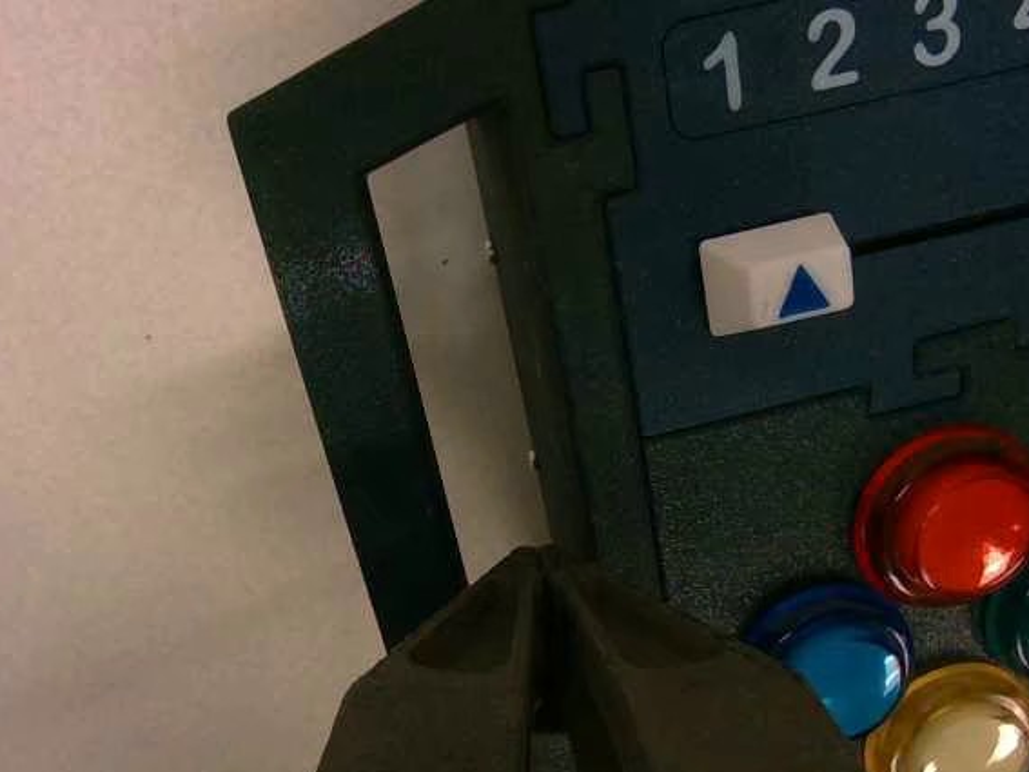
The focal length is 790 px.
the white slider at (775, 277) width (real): 1.4 centimeters
